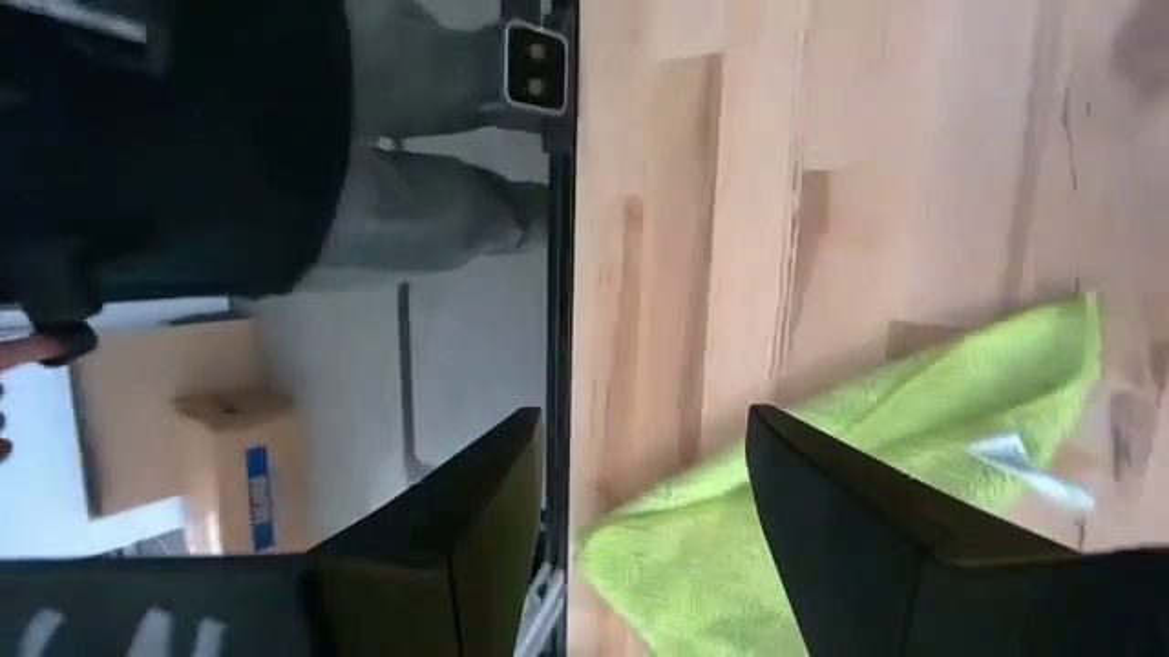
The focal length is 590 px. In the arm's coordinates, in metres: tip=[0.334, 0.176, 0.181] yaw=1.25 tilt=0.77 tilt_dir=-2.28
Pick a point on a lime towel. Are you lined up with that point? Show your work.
Lime towel: at (676, 557)
Spot straight below the gripper: (914, 345)
Error right in the picture ~ -0.117 m
Error up in the picture ~ -0.132 m
Picture right, in the arm's axes = (cos(yaw), sin(yaw)) = (cos(1.25), sin(1.25)) = (0.315, 0.949)
Picture up, in the arm's axes = (-sin(yaw), cos(yaw)) = (-0.949, 0.315)
Move = error right * picture right + error up * picture up = -0.117 * (0.315, 0.949) + (-0.132) * (-0.949, 0.315) = (0.088, -0.153) m
New position = tip + move = (0.334, 0.176) + (0.088, -0.153) = (0.422, 0.023) m
Distance to move = sqrt(0.088**2 + (-0.153)**2) = 0.177 m
Lined up (within 0.02 m)? 0.177 >= 0.02, so no
